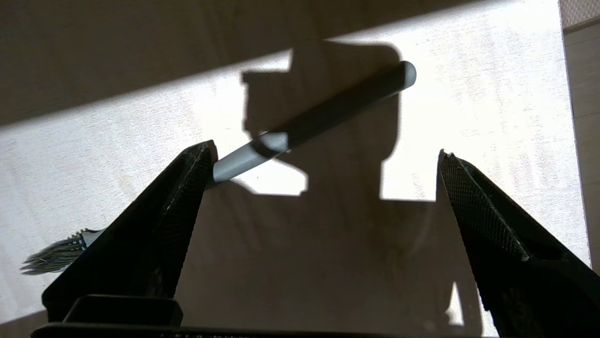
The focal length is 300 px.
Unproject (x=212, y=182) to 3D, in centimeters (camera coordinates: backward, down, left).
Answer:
(-13.2, 0.5, 3.8)

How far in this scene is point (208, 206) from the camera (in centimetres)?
13.6

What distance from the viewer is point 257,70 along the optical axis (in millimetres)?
123

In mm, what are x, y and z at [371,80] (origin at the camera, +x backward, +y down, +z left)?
(-120, -36, -28)

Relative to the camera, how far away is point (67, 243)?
136mm

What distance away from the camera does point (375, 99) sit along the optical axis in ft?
0.394

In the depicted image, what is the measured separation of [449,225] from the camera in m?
0.133

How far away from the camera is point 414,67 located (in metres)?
0.120

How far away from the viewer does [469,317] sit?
0.461 feet

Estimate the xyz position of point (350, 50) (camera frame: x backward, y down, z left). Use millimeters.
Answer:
(-120, -48, -20)

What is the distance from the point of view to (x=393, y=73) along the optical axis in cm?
11.8

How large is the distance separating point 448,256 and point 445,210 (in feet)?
0.071

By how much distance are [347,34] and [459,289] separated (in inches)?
4.83

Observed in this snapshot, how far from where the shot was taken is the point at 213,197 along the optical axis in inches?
5.35
